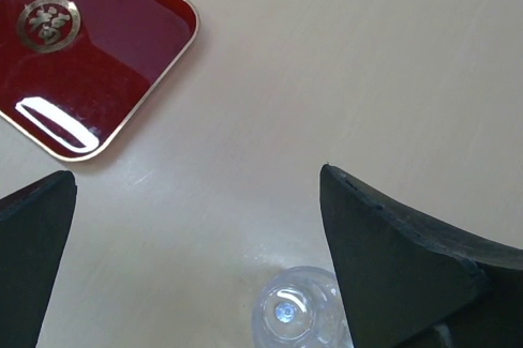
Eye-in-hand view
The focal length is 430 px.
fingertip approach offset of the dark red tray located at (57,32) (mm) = 214
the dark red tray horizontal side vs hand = left
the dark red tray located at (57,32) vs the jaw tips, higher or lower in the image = higher
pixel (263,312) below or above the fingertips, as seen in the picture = below
